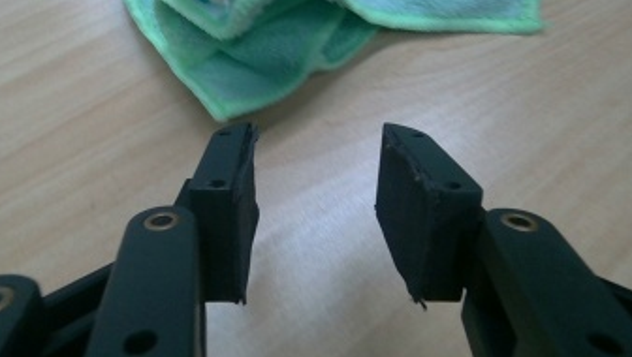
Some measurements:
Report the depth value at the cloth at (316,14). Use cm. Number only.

17.8

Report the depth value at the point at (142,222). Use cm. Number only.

7.4

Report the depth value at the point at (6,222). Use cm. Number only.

13.9

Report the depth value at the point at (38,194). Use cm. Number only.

14.4

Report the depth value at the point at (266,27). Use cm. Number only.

17.2

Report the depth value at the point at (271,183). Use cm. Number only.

15.1

